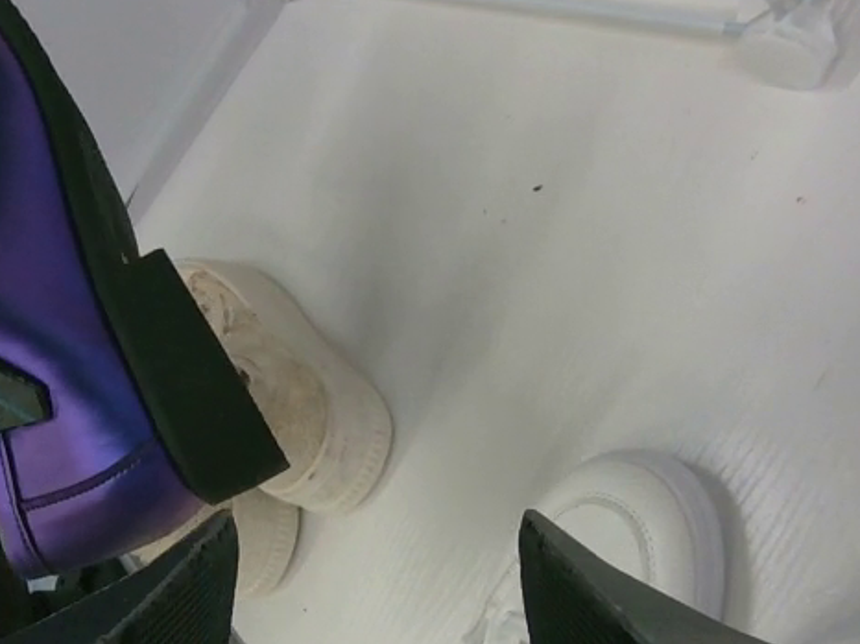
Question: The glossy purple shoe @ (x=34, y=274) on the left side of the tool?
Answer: Yes

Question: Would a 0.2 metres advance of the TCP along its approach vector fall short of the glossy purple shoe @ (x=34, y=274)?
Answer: No

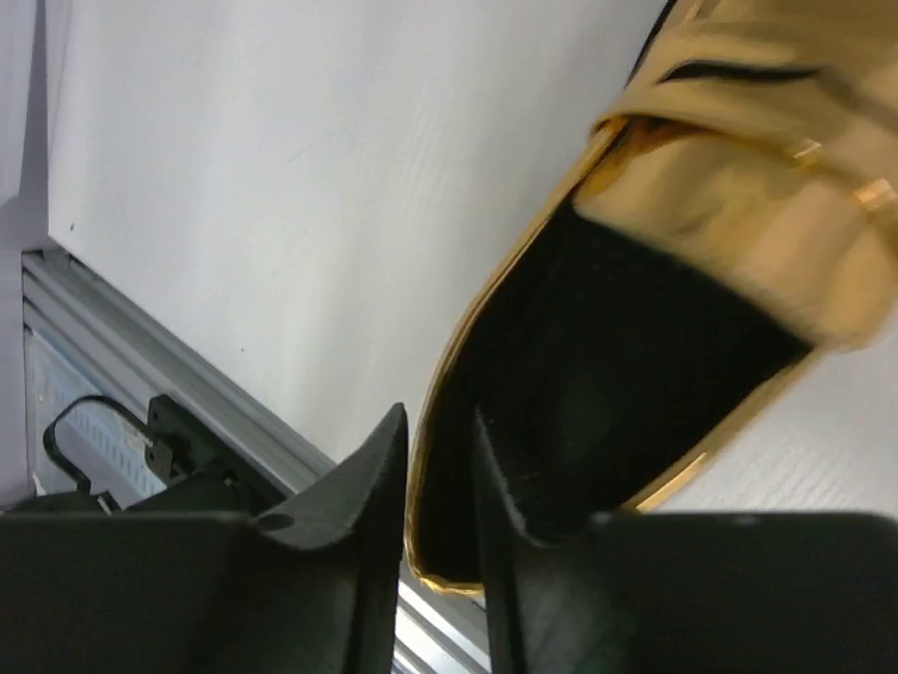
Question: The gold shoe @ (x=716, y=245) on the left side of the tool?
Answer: No

